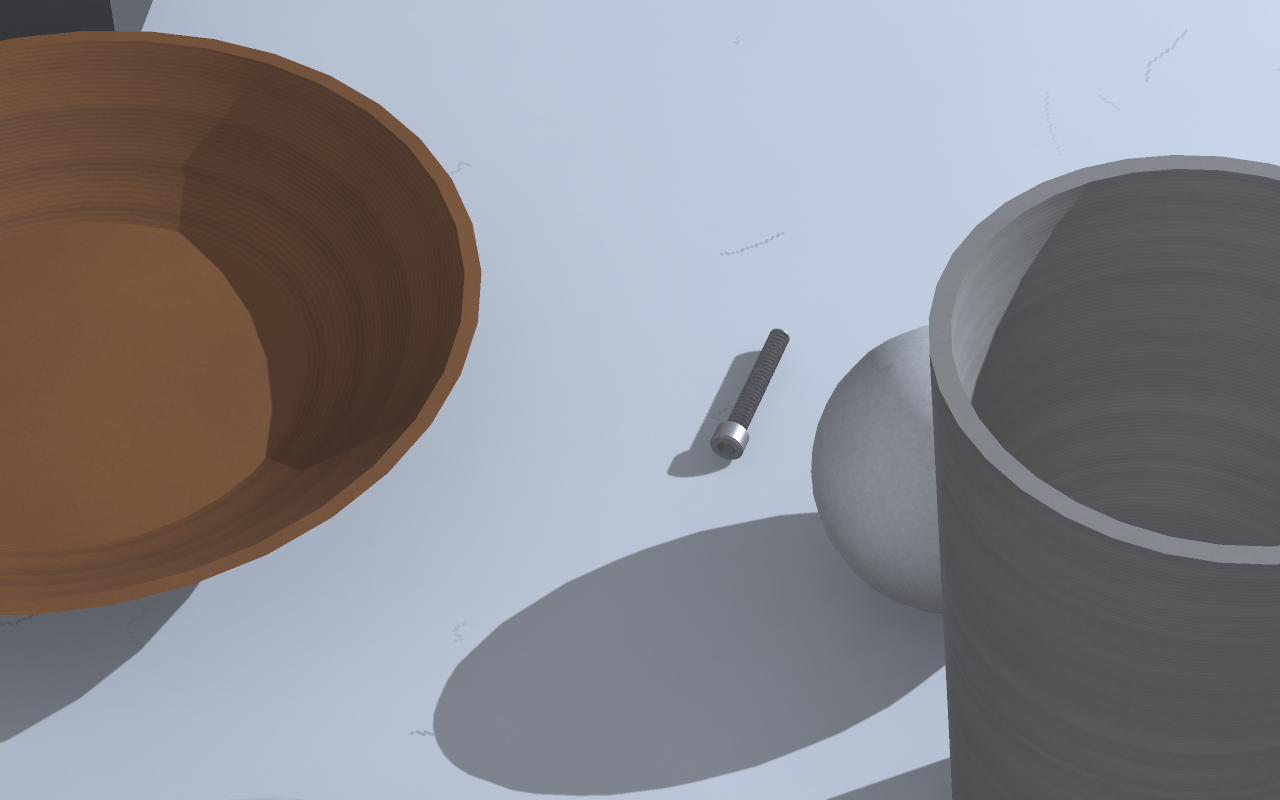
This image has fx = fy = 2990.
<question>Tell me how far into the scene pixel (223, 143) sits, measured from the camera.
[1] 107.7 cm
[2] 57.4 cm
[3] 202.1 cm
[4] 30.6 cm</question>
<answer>[2]</answer>
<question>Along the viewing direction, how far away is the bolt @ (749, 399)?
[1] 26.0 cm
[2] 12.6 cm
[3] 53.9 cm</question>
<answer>[3]</answer>
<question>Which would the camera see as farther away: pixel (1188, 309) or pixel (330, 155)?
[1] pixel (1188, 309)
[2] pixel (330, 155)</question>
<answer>[2]</answer>
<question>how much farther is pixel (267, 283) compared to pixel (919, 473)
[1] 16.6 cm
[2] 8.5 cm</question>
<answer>[2]</answer>
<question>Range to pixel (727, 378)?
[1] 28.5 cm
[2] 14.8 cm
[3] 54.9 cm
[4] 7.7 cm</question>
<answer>[3]</answer>
